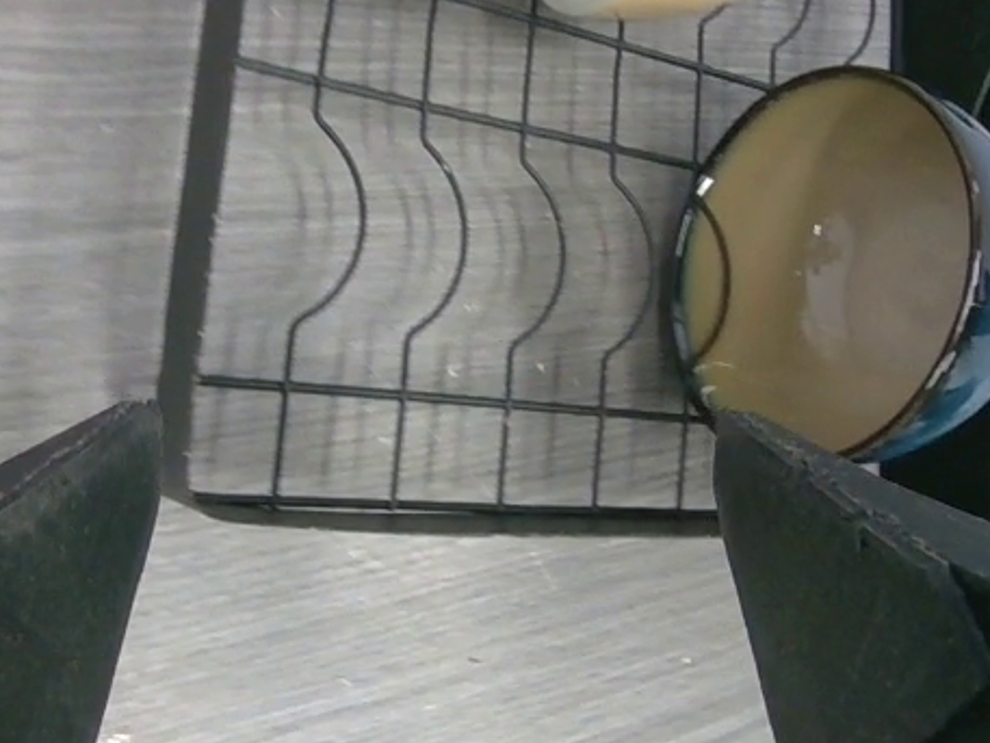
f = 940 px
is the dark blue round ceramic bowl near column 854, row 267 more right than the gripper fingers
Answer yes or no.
Yes
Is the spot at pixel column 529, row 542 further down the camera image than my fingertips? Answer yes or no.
Yes
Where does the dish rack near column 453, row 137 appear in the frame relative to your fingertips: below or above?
Above
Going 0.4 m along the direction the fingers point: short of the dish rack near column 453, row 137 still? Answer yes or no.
No
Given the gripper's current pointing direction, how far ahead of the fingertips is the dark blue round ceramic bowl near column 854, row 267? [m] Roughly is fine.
0.11 m
